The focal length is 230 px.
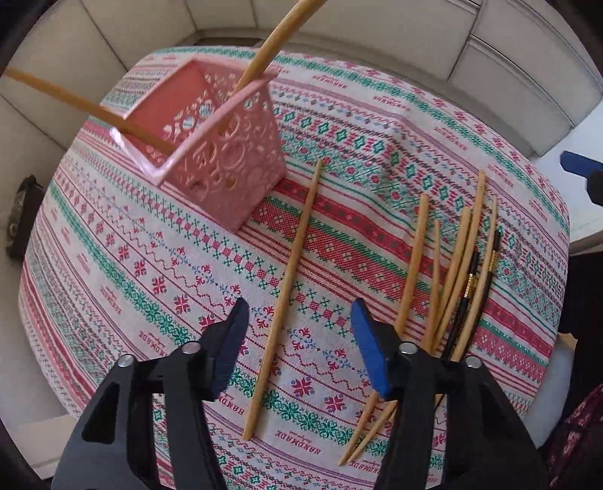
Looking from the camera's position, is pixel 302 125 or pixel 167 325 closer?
pixel 167 325

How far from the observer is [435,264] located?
168 millimetres

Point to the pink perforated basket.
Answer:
[225,166]

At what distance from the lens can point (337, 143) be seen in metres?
0.20

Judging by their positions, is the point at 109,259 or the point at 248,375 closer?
the point at 248,375

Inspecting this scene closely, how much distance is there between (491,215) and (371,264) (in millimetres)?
146

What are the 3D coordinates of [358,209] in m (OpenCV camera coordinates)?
(0.047, -0.031, 0.186)

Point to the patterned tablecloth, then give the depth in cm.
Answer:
[158, 241], 19.3 cm

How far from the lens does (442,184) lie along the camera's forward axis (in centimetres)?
18.8

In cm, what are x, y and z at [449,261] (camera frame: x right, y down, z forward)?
(13.1, 1.3, 17.5)

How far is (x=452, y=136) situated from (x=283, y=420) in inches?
12.91

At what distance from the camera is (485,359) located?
0.486 ft

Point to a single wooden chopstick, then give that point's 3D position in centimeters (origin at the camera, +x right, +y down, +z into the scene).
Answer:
(287, 285), at (-1.0, 2.9, 17.7)

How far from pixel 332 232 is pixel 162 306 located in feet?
0.55

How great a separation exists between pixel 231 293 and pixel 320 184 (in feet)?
0.39

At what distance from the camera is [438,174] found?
19.1 cm

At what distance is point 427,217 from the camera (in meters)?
0.18

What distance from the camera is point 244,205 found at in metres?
0.18

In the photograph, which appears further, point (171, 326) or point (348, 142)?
point (348, 142)

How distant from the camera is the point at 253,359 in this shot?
168mm
